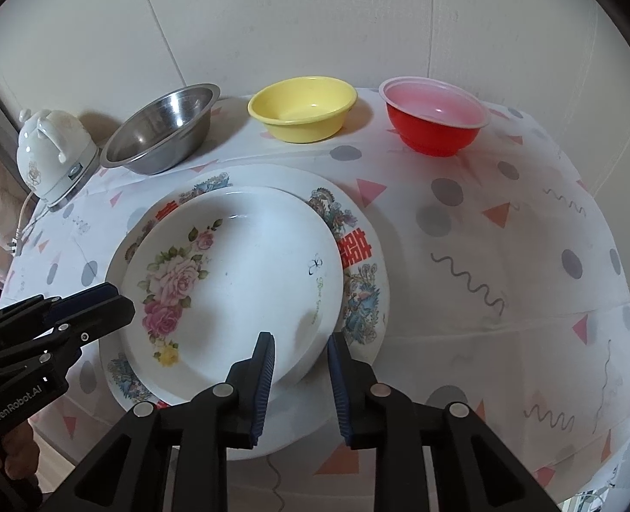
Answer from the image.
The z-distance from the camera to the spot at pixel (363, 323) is 5.1 inches.
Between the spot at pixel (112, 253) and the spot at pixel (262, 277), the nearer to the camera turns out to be the spot at pixel (262, 277).
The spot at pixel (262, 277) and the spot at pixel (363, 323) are 3.0 inches apart.
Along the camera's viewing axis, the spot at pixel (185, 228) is 7.4 inches out.
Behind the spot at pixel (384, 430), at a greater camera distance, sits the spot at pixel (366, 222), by 3.8 inches.
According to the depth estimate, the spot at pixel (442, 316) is 6.3 inches from the camera.
